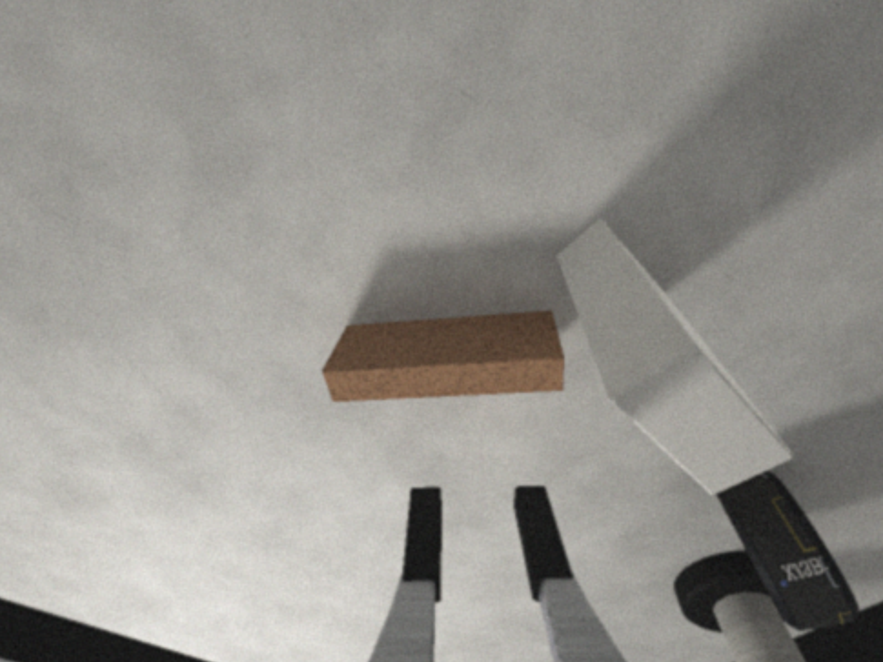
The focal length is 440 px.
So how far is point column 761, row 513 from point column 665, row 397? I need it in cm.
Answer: 18.3
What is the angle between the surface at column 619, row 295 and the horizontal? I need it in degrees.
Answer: 90
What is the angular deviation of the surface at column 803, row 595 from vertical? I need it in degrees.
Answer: 65
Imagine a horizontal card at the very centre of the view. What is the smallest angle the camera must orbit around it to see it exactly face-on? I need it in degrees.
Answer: 30
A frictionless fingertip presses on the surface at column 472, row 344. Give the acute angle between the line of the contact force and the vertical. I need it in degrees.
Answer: 90
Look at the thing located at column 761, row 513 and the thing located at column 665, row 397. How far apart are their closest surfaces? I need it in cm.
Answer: 12.2
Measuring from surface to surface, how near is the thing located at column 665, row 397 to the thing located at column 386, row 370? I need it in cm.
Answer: 2.1
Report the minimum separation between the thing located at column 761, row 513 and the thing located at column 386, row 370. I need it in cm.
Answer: 13.9
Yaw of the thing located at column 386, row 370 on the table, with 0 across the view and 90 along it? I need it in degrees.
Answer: 8
